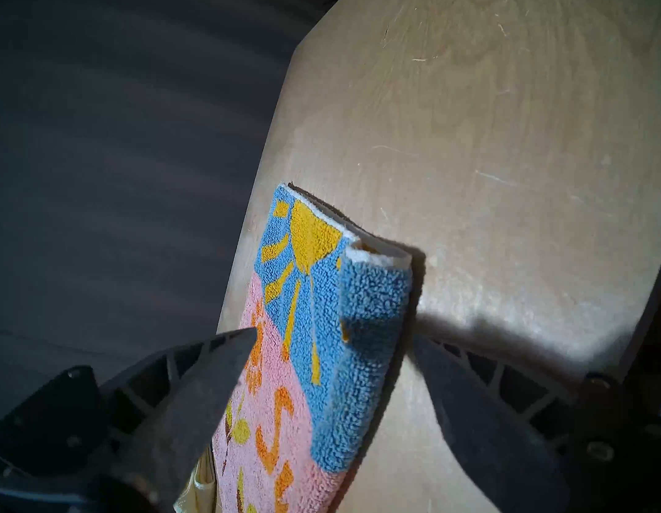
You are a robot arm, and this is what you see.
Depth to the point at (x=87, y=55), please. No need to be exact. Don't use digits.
Seven hundred forty-five millimetres
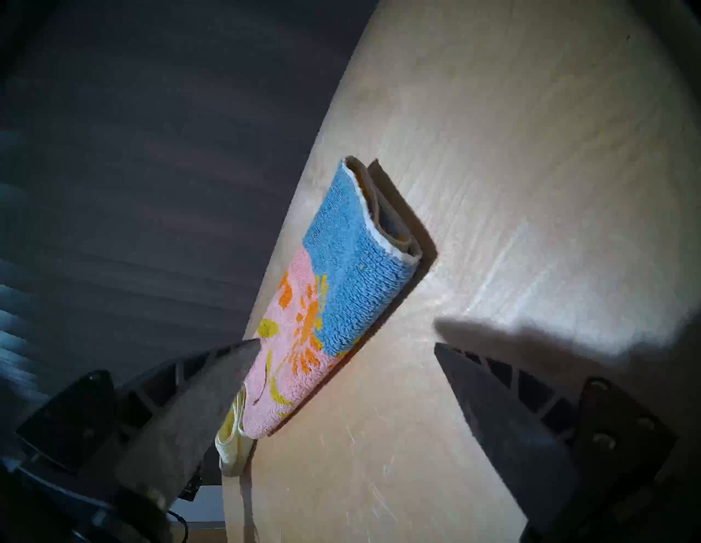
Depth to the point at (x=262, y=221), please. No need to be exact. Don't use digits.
One thousand seventy-two millimetres
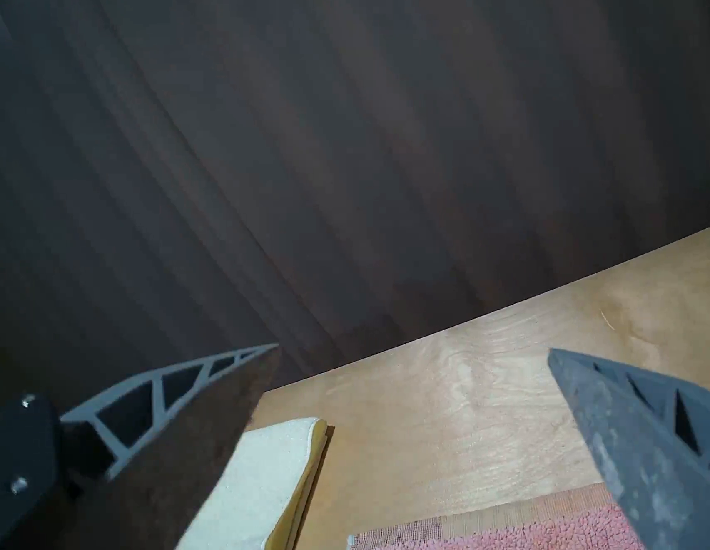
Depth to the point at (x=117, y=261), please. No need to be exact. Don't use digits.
One thousand three hundred thirty-three millimetres
